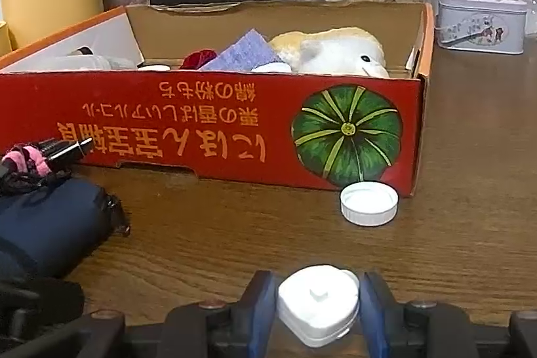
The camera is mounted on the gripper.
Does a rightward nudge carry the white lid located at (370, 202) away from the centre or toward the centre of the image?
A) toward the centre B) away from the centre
B)
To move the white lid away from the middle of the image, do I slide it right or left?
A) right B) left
A)
